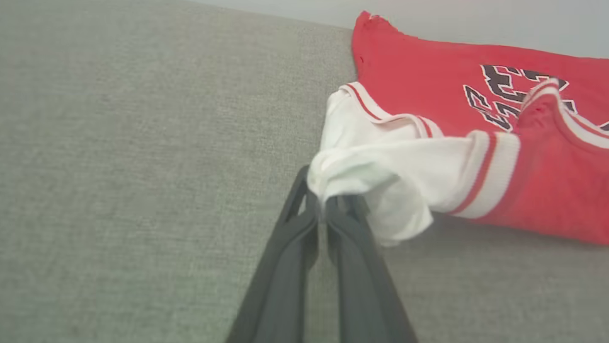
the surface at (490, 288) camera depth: 15.1 cm.
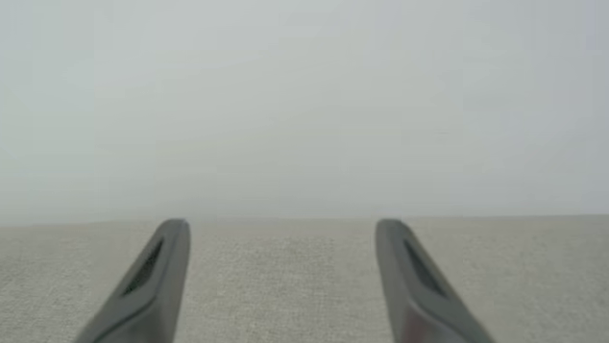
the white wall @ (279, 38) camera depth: 59.8 cm.
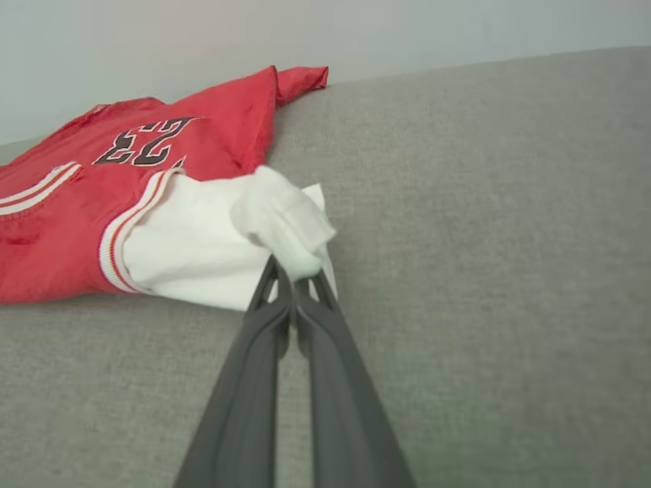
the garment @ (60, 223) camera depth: 17.8 cm.
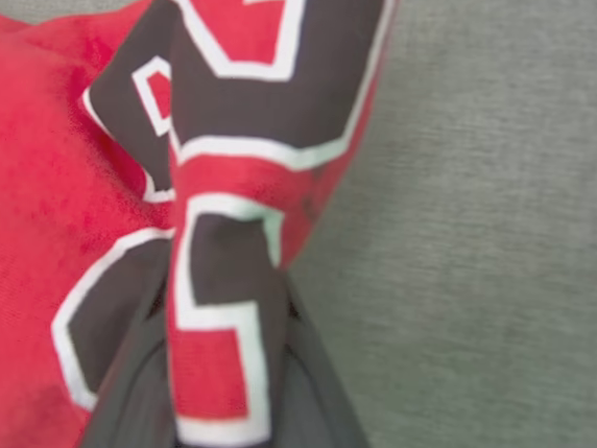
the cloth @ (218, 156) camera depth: 6.3 cm.
